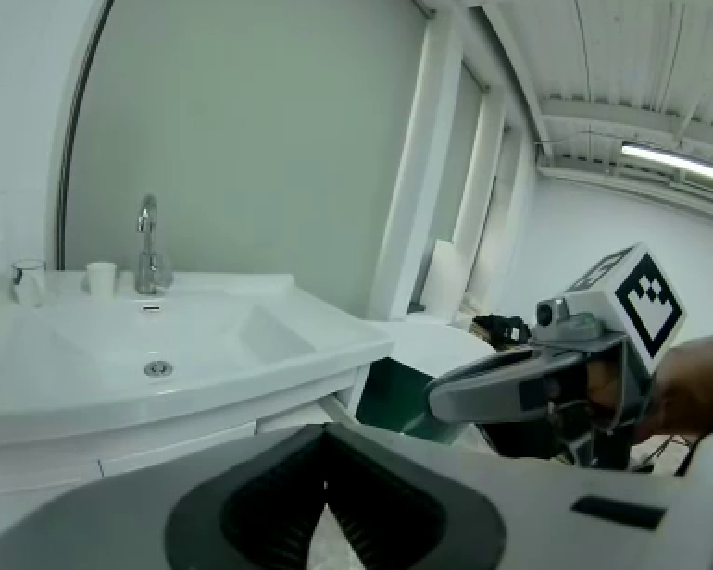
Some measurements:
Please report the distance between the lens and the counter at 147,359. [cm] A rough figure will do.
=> 56 centimeters.
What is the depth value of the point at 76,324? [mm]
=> 454 millimeters.
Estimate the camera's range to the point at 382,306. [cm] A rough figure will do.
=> 175 centimeters.
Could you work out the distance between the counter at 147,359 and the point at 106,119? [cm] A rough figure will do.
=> 71 centimeters.
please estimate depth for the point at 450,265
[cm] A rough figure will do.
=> 247 centimeters.
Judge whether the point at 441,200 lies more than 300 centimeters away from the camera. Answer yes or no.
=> No.
